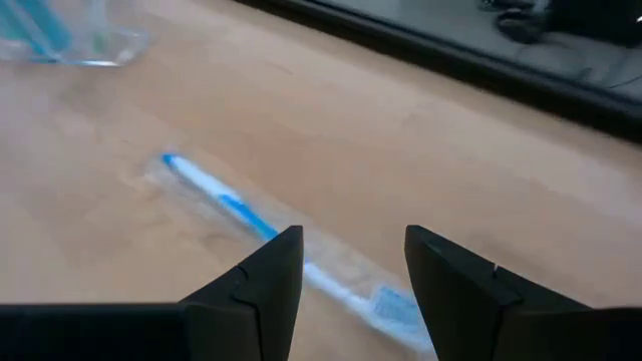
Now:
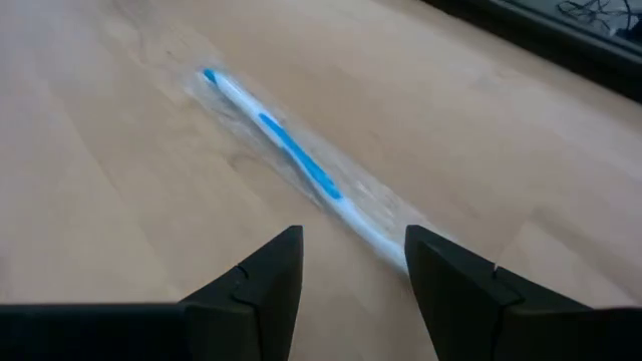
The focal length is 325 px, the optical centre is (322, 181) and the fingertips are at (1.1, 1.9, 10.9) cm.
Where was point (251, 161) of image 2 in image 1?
[222, 239]
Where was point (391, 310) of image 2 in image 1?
[367, 359]
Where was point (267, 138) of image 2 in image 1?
[231, 216]
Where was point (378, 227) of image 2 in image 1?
[341, 282]
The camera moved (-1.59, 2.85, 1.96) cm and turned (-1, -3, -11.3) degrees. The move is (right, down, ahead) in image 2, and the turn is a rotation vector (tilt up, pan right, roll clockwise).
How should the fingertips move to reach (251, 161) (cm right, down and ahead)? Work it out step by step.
Same point in image 1: (222, 239)
Lens distortion: small
Without the rotation = (222, 239) rotated by (1, 3, 11.3) degrees = (232, 214)
Parallax in y = 214 - 161 = 53 px
Pixels from centre = 214 - 181 = 33 px
Depth = (focal length * move down - pixels from centre * move ahead) / parallax = (325 * 2.85 - 33 * 1.96) / 53 = (926.25 - 64.68) / 53 = 861.57 / 53 = 16.3 cm
Right of the camera = (x - centre x) * depth / focal length = (251 - 322) * 16.3 / 325 = -3.6 cm
Down from the camera = (y - centre y) * depth / focal length = (161 - 181) * 16.3 / 325 = -1.0 cm
From the fingertips = (right, down, depth) - fingertips = (-3.6, -1.0, 16.3) - (1.1, 1.9, 10.9) = (-4.7, -2.9, 5.4) cm
Between the fingers? no
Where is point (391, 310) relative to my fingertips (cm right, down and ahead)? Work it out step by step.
Same point in image 1: (367, 359)
Lens distortion: small
Without the rotation = (367, 359) rotated by (1, 3, 11.3) degrees = (349, 360)
Parallax in y = 360 - 310 = 50 px
Pixels from centre = 360 - 181 = 179 px
Depth = (focal length * move down - pixels from centre * move ahead) / parallax = (325 * 2.85 - 179 * 1.96) / 50 = (926.25 - 350.84) / 50 = 575.41 / 50 = 11.5 cm
Right of the camera = (x - centre x) * depth / focal length = (391 - 322) * 11.5 / 325 = 2.4 cm
Down from the camera = (y - centre y) * depth / focal length = (310 - 181) * 11.5 / 325 = 4.6 cm
From the fingertips = (right, down, depth) - fingertips = (2.4, 4.6, 11.5) - (1.1, 1.9, 10.9) = (1.3, 2.7, 0.6) cm
Between the fingers? no
